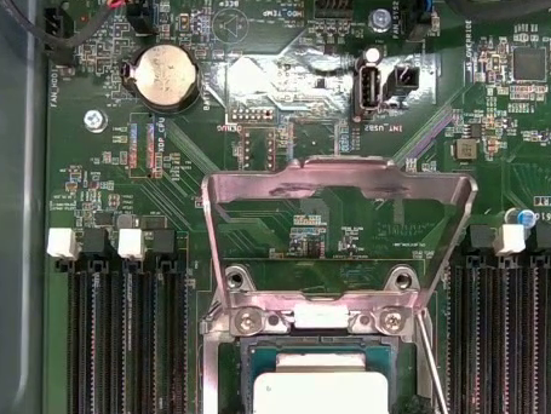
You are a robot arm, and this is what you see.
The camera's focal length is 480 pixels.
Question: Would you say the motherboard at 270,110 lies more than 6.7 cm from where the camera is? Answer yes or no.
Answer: yes

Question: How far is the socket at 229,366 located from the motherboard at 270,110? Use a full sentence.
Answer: distance from the socket at 229,366 to the motherboard at 270,110 is roughly 8.7 cm

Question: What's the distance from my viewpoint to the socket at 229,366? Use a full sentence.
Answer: The range from the camera to the socket at 229,366 is 15.8 cm.

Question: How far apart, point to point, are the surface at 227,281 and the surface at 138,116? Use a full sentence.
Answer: The direct distance between the surface at 227,281 and the surface at 138,116 works out to 6.3 cm.

